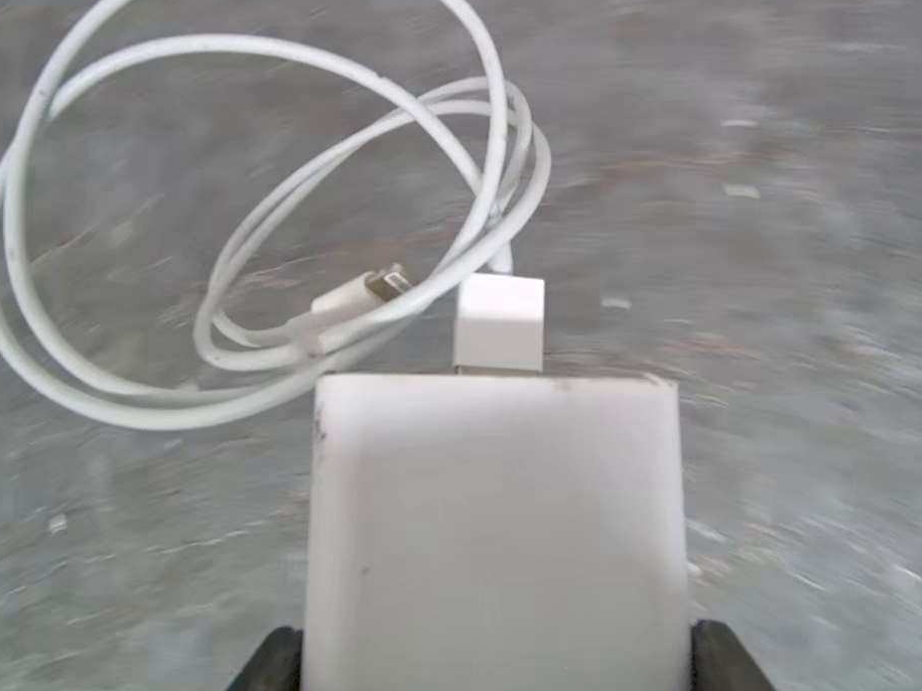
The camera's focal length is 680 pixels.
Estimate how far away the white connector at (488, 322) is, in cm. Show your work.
Physical span ≈ 1.3 cm
Opposite edges: (454, 322), (544, 324)
Span in the image = sqrt((544 - 454)^2 + (324 - 322)^2) = 90 px
Depth = focal length * physical span / span in the image = 680 * 1.3 / 90 = 9.8 cm
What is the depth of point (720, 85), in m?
0.24
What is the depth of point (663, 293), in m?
0.23
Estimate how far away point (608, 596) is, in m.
0.08
